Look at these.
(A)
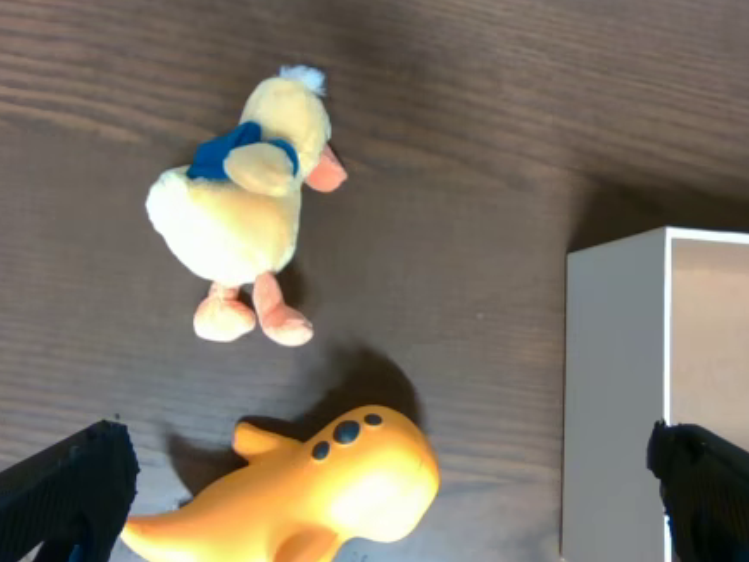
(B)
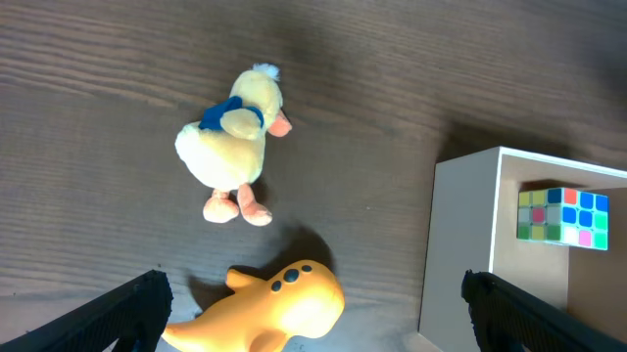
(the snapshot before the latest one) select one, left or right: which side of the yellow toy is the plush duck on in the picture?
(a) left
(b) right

a

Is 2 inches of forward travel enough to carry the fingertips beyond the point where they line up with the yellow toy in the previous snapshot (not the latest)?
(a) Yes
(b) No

b

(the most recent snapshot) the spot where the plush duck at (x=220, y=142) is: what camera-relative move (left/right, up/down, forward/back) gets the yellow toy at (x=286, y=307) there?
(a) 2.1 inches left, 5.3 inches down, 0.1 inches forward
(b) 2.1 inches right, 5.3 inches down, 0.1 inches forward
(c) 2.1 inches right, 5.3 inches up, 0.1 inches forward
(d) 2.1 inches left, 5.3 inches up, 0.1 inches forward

d

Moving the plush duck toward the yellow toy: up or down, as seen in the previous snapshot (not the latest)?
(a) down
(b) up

a

